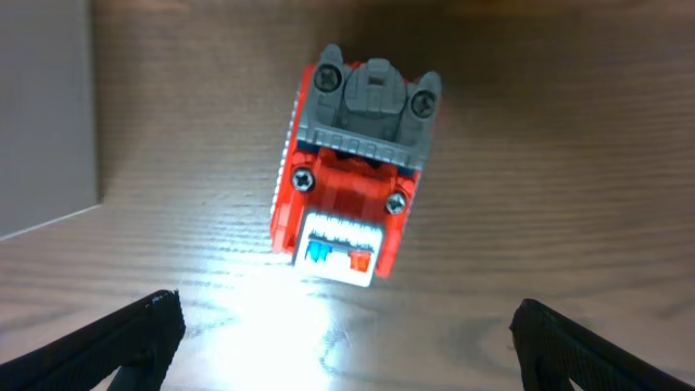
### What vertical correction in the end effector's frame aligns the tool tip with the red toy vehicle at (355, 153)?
Up 3 centimetres.

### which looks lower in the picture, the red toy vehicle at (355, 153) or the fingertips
The fingertips.

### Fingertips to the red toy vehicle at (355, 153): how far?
7 centimetres.

